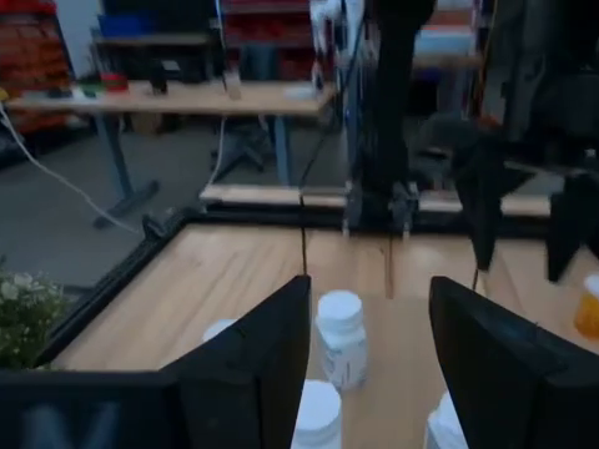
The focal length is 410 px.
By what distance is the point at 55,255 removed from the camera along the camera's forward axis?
2512mm

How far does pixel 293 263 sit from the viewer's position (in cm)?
66.4

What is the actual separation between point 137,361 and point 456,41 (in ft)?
7.327

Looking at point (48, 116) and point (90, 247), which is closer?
point (90, 247)

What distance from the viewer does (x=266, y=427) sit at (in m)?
0.063

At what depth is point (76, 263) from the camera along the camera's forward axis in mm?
2412

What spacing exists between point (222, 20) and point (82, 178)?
2.299m

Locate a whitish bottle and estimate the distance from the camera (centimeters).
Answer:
[341, 337], 34.6 centimeters

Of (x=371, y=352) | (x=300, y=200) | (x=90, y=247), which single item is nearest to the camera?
(x=371, y=352)

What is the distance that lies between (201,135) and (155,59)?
6.995 feet

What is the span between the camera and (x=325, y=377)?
397mm

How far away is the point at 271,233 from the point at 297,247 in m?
0.075

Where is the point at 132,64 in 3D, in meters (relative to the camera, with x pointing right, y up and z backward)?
(-1.065, 1.033, -2.720)

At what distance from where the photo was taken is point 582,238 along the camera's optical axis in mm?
266

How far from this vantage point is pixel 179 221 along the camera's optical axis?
79.5 cm

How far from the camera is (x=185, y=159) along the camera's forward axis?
3.978m

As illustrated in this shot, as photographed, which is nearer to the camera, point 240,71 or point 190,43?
point 240,71

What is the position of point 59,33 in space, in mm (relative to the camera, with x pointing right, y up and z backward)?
(-2606, 2091, -4683)
